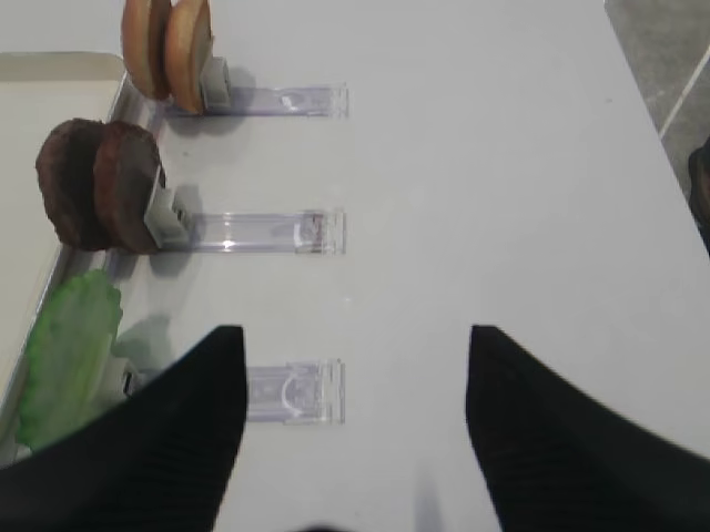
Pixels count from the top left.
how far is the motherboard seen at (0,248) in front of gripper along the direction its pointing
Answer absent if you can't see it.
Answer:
absent
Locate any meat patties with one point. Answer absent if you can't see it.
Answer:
(98,183)
